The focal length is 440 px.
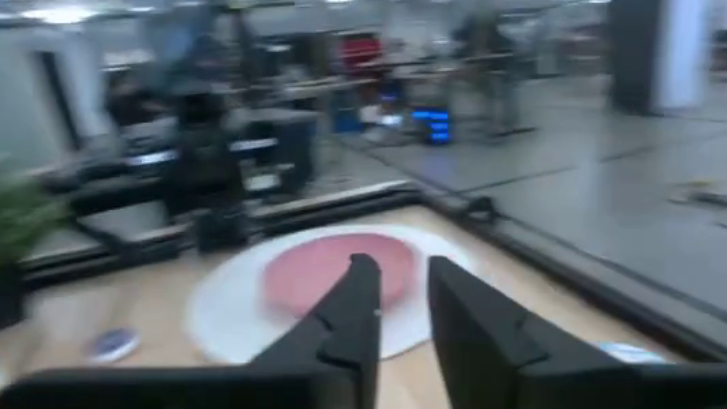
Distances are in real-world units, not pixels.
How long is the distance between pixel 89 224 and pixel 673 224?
2.967 m

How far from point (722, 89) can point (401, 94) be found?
3139mm

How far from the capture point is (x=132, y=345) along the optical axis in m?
0.483

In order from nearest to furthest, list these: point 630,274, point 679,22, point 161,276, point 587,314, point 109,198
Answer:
point 587,314, point 161,276, point 109,198, point 630,274, point 679,22

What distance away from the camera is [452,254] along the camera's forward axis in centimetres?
61.0

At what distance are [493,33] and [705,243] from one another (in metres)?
2.978

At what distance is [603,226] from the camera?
8.817ft

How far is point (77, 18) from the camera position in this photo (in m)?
3.192

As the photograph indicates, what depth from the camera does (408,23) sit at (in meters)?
4.415

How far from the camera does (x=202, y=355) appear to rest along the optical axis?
457 mm

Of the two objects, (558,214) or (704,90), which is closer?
(558,214)

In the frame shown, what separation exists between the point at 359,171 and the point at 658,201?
2355 mm

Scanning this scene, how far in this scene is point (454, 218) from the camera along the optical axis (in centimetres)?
72.8

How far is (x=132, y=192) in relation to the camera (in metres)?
1.073

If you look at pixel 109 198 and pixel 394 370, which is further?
pixel 109 198

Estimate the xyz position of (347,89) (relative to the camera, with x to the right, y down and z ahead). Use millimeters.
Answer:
(-168, -1175, 4528)

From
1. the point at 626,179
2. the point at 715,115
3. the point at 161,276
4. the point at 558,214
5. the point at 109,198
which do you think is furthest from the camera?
the point at 715,115

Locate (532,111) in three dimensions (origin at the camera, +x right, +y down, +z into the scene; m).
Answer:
(1.892, -1.046, 4.967)

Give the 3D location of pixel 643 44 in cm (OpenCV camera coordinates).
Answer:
(273.6, -156.9, 431.3)

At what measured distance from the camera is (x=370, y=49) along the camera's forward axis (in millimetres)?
4436

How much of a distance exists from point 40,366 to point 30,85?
143.66 inches

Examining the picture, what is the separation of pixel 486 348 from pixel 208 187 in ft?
2.309

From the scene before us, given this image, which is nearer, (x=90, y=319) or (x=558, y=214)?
(x=90, y=319)
